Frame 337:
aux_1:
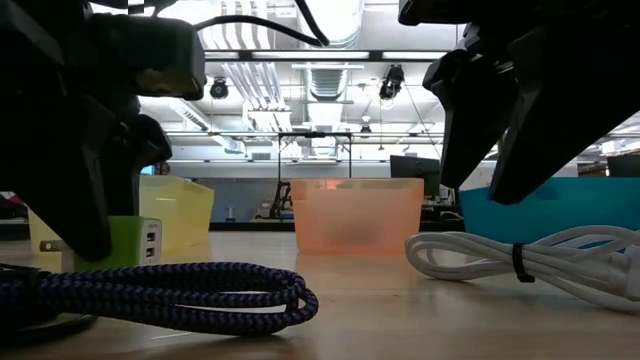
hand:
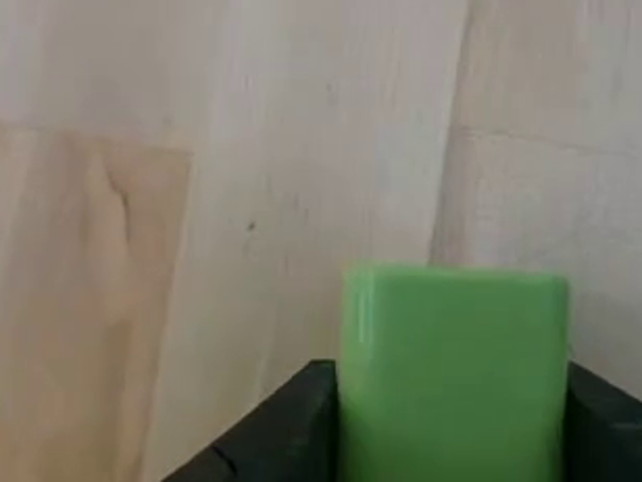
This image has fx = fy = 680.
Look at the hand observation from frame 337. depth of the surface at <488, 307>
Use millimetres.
Roughly 88 millimetres from the viewpoint.
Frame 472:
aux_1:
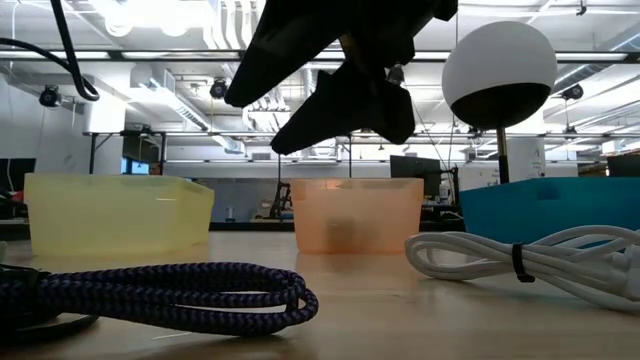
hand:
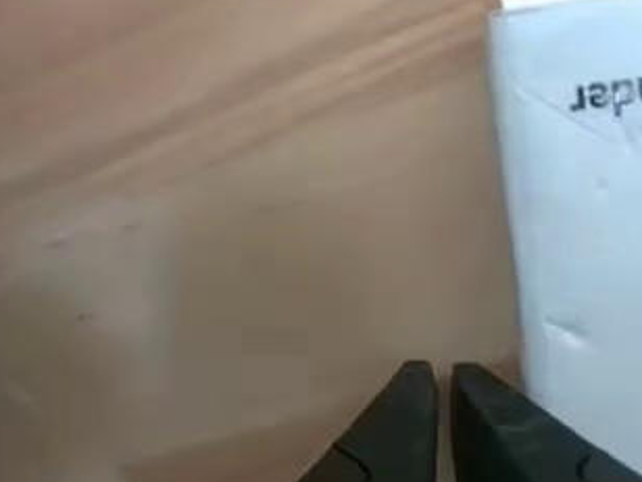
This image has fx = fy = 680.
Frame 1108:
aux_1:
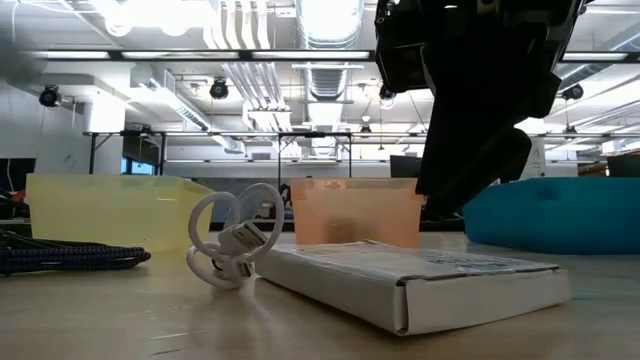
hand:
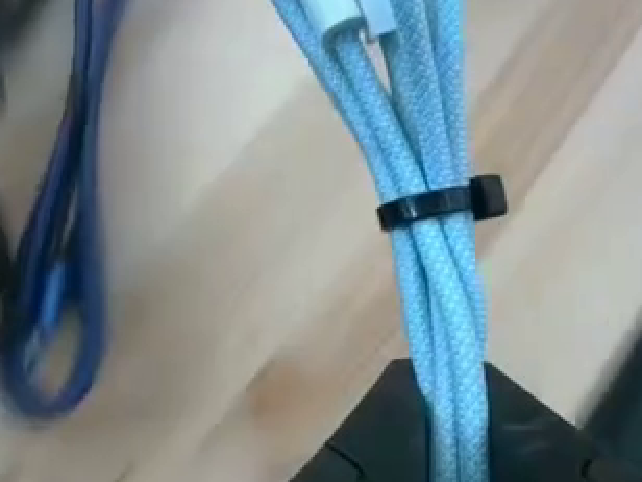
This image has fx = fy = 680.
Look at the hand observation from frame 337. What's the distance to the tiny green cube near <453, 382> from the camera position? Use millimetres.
About 88 millimetres.
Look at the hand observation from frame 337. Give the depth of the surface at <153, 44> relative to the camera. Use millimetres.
That's 127 millimetres.
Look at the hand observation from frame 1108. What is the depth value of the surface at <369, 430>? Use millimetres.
It's 77 millimetres away.
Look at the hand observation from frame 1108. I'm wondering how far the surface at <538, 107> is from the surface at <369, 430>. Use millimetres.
Around 184 millimetres.
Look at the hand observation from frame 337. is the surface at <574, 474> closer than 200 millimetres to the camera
Yes.
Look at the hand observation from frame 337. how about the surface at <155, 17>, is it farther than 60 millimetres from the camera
Yes.
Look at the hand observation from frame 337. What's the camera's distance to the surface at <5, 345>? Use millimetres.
Its depth is about 123 millimetres.
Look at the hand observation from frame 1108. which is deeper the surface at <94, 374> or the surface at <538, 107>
I'd go with the surface at <538, 107>.
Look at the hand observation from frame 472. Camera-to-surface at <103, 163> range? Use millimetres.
I'd say 116 millimetres.
